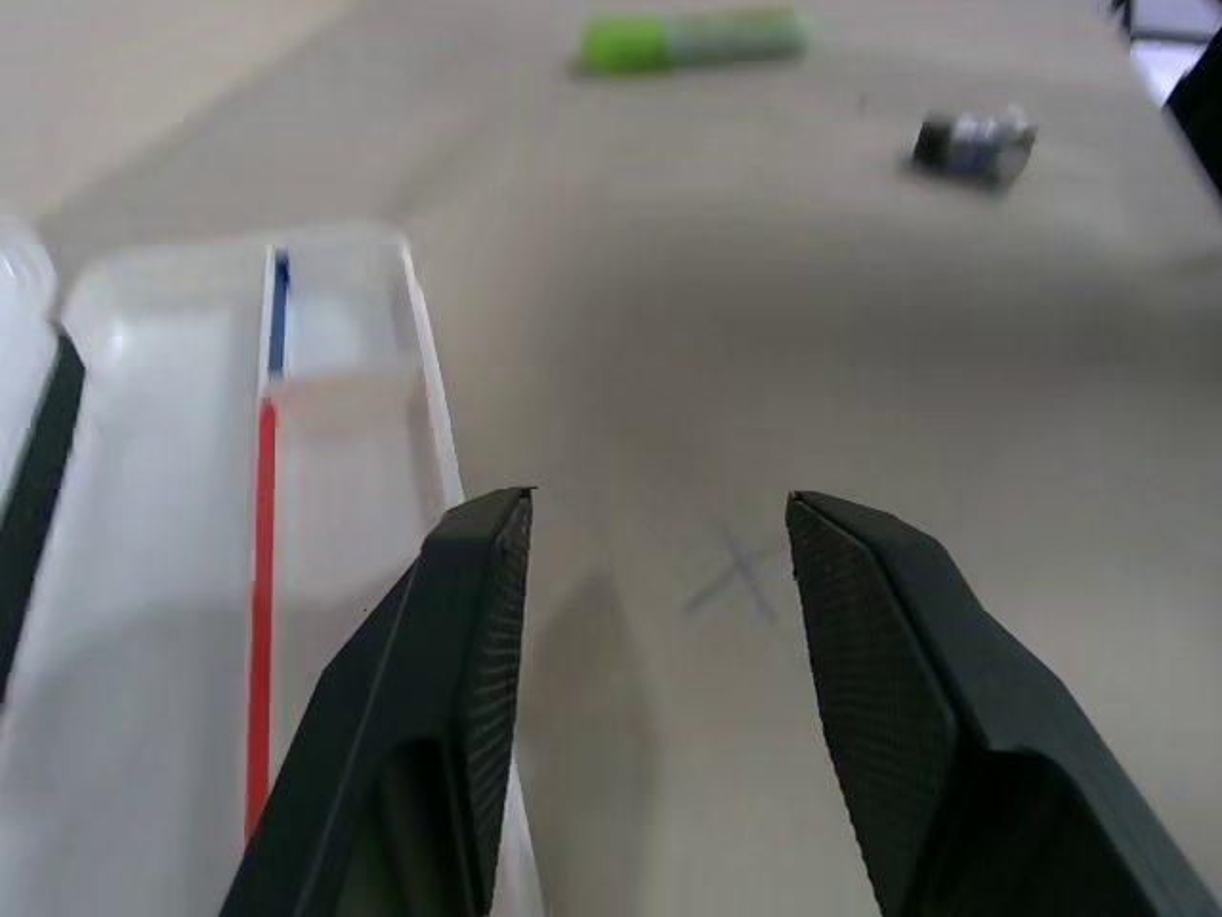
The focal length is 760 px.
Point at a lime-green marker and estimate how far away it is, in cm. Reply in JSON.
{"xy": [621, 42], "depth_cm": 31.6}
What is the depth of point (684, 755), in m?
0.13
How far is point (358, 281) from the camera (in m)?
0.21
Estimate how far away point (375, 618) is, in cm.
7.0
